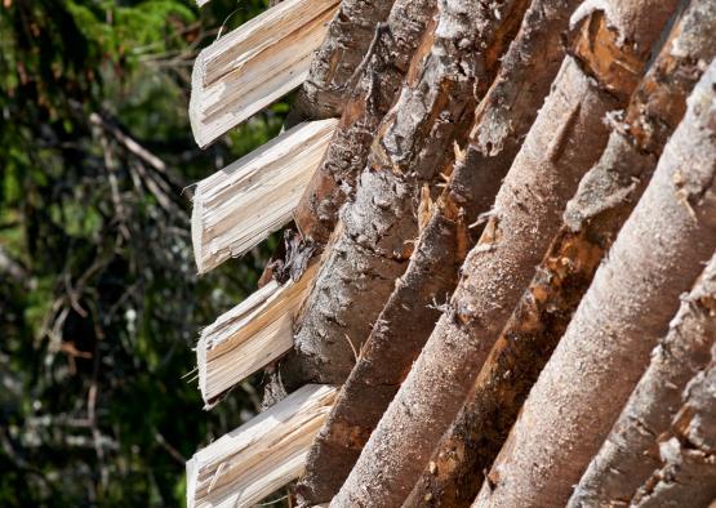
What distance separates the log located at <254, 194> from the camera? about 6.0 feet
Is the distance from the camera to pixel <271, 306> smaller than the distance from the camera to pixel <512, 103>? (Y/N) N
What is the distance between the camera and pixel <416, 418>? about 5.4 feet
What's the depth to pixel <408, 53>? about 5.5 feet
